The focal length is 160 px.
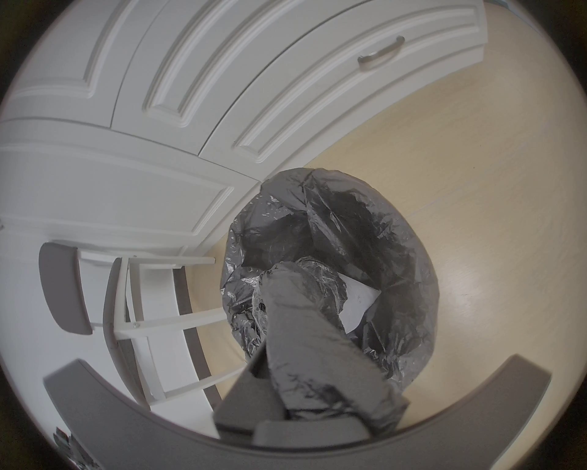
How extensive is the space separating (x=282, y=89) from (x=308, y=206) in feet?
0.762

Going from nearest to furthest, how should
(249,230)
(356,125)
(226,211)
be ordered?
1. (249,230)
2. (356,125)
3. (226,211)

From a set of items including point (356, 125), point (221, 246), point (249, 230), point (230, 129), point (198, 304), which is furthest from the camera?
point (198, 304)

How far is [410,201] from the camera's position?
0.278m

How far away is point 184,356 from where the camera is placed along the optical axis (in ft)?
2.329

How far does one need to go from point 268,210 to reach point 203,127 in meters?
0.221

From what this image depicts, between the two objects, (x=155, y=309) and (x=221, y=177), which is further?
(x=155, y=309)

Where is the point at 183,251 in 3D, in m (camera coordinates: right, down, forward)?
(-0.513, 0.075, 0.647)

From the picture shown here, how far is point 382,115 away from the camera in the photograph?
30.3 cm

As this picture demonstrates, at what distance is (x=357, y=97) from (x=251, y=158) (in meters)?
0.270

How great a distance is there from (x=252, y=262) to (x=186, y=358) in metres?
1.087

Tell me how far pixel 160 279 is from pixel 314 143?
117.6 cm

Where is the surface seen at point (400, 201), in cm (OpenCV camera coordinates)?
(22.4, -7.2, 29.1)

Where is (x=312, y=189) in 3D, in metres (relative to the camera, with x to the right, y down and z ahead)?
(0.018, -0.042, 0.142)

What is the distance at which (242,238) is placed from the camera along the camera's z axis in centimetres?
19.9

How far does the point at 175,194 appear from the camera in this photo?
13.47 inches

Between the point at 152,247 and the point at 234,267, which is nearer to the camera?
the point at 234,267

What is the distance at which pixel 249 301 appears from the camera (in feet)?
0.644

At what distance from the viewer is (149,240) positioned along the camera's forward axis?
46.1cm

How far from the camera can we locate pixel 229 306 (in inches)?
8.03

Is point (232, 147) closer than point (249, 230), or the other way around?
point (249, 230)

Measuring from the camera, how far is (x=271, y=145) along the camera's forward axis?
0.324 m

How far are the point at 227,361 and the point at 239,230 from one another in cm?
83.3
